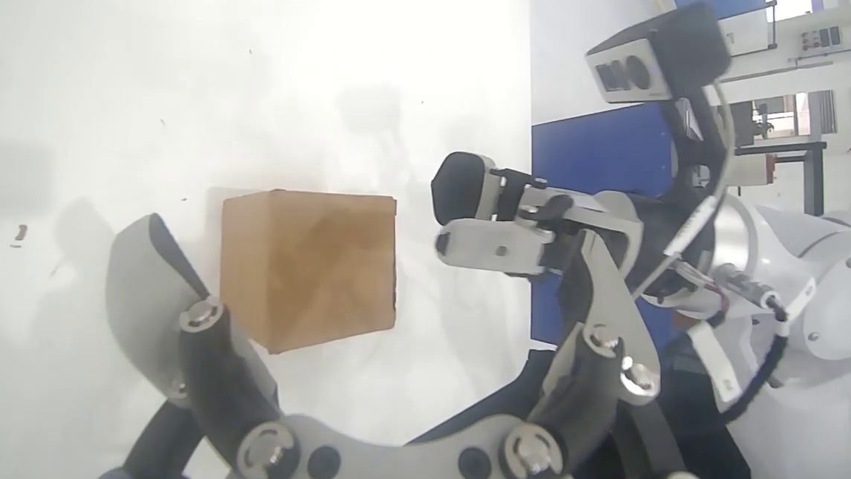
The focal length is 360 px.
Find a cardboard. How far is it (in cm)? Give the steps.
Location: (309, 266)
Opposite edges: (307, 192), (307, 345)
Apparent size = 345 - 192 = 153 px
Physical size ~ 7.7 cm
Distance = focal length * physical size / apparent size = 360 * 7.7 / 153 = 18.1 cm
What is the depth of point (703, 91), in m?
0.165
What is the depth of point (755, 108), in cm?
514.6
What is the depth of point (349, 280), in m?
0.195
